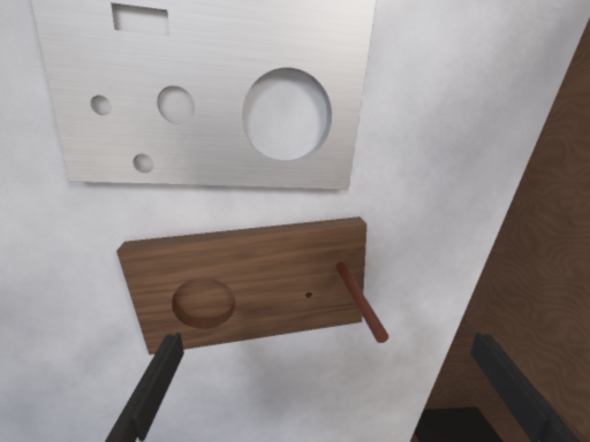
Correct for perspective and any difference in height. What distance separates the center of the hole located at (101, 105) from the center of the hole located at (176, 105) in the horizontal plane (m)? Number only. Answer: 0.04
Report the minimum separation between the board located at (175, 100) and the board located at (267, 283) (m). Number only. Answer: 0.02
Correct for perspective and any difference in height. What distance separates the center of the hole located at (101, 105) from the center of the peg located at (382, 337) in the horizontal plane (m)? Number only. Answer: 0.16
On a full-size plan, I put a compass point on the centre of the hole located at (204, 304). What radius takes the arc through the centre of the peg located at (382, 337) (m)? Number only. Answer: 0.09
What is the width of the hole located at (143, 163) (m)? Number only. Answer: 0.01
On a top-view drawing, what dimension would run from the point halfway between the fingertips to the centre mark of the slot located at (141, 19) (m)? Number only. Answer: 0.14
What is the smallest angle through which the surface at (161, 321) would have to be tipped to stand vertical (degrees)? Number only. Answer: 90
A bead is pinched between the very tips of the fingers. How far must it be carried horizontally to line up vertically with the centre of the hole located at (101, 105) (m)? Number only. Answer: 0.12
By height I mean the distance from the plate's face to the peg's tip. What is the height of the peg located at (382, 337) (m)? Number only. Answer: 0.07
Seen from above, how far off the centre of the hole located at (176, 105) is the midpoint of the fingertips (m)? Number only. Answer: 0.10
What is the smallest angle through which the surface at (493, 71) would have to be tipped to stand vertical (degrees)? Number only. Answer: 90
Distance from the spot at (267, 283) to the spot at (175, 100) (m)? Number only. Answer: 0.12
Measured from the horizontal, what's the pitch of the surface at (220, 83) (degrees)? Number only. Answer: 0
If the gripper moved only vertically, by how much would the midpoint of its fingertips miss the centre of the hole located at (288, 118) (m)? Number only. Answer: 0.07
